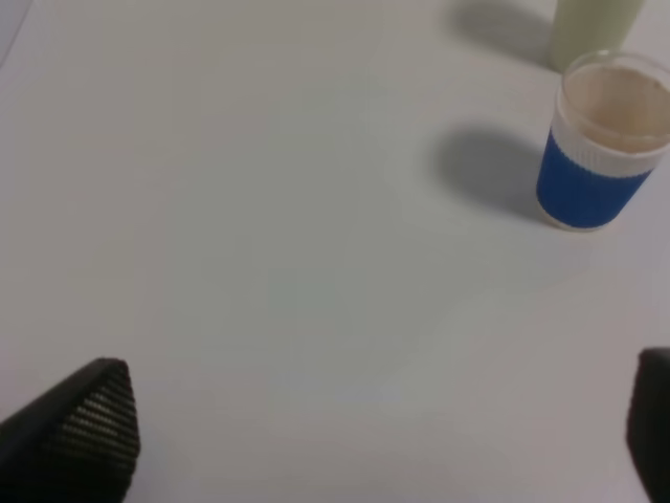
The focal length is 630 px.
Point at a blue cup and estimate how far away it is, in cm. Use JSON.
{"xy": [608, 140], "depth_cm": 33.7}
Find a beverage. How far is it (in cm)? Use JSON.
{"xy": [587, 25], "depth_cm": 45.7}
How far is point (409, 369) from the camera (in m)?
0.362
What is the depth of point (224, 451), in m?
0.337
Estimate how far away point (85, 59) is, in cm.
50.7
